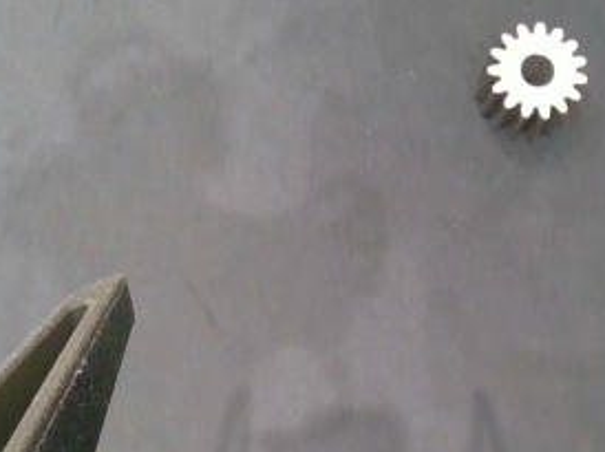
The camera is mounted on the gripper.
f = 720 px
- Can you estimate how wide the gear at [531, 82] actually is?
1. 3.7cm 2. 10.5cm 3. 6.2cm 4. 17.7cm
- 1
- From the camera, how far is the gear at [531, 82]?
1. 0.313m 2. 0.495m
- 1
